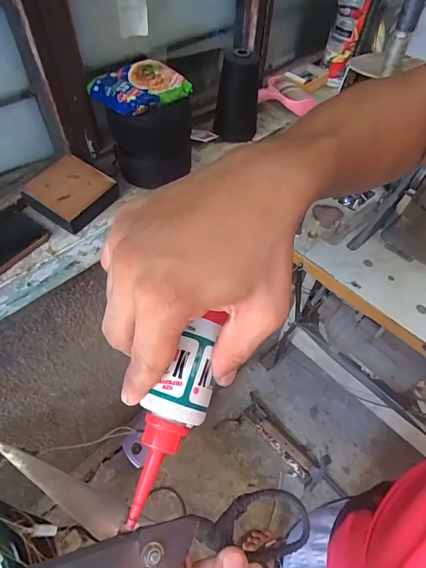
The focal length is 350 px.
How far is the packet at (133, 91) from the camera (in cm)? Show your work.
Opposite edges: (98, 102), (179, 73)
Real size ≈ 12.9 cm
Size in the image = √((179 − 98)² + (102 − 73)²) = 86 px
Depth = focal length × real size / size in the image = 350 × 12.9 / 86 = 52.5 cm
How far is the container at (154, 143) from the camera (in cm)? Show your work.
Opposite edges: (152, 107), (152, 189)
Real size ≈ 13.2 cm
Size in the image = 189 − 107 = 82 px
Depth = focal length × real size / size in the image = 350 × 13.2 / 82 = 56.3 cm
